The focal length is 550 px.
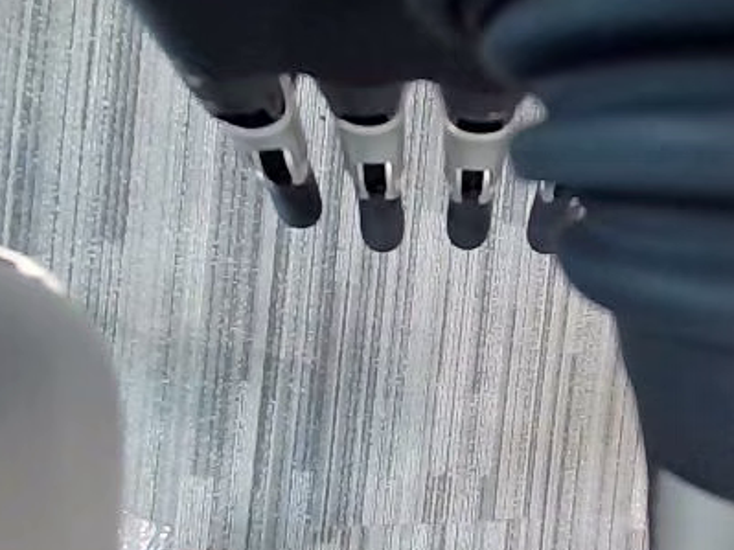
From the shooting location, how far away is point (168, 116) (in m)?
0.560

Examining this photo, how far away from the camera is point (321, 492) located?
1.886ft

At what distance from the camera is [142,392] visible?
541 mm

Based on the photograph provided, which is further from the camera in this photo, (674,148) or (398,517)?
(398,517)

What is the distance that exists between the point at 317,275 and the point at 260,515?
0.248 meters

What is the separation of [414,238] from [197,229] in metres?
0.213

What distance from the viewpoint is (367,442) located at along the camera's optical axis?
23.05 inches

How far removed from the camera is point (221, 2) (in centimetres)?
7.6

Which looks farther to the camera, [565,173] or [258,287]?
[258,287]

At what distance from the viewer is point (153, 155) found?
55.5cm

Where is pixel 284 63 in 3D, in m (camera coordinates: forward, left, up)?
(0.088, 0.012, 0.031)

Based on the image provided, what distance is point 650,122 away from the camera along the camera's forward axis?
5.0cm

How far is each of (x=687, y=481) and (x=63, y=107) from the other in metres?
0.596

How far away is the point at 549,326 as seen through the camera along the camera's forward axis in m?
0.640

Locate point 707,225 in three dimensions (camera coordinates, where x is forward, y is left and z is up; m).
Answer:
(0.050, -0.033, 0.005)

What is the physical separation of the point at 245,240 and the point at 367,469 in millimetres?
268

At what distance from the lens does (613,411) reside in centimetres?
67.0

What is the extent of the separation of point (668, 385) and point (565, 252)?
0.020m

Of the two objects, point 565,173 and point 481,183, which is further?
point 481,183

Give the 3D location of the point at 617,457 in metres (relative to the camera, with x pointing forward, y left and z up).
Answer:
(0.674, -0.324, -0.236)

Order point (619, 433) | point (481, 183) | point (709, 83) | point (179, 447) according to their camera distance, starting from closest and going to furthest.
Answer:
point (709, 83) < point (481, 183) < point (179, 447) < point (619, 433)

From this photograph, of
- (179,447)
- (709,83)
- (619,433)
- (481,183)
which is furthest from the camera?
(619,433)

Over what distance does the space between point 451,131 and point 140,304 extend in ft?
1.532
